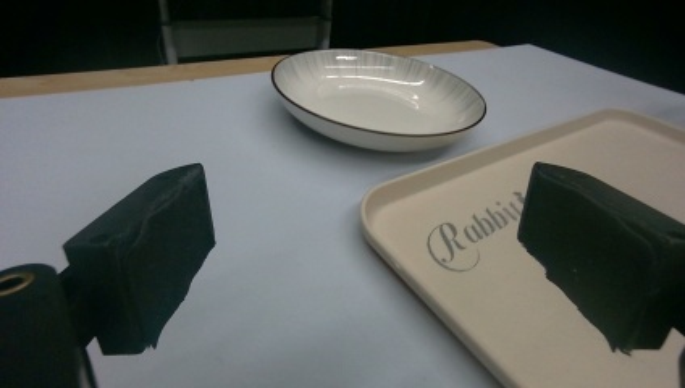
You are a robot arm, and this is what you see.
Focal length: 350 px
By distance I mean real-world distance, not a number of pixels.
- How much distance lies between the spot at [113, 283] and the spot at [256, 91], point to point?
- Approx. 300 millimetres
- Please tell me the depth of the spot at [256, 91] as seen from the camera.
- Approx. 331 millimetres
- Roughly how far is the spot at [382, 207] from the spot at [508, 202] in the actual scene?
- Approx. 91 millimetres
